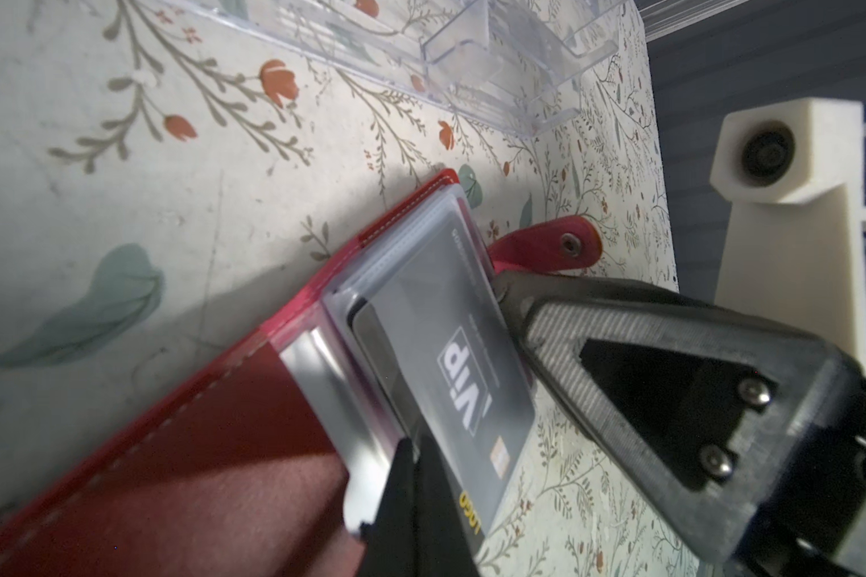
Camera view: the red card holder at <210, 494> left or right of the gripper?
It's left for the red card holder.
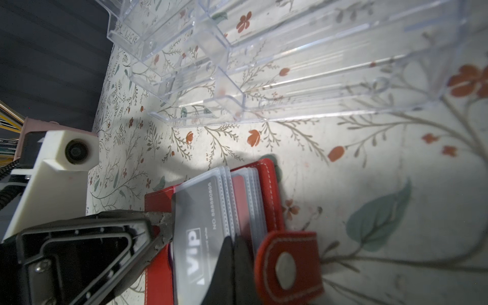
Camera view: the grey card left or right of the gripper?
It's left for the grey card.
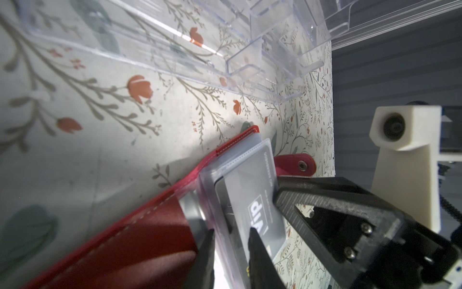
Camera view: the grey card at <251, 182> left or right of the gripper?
It's right for the grey card at <251, 182>.
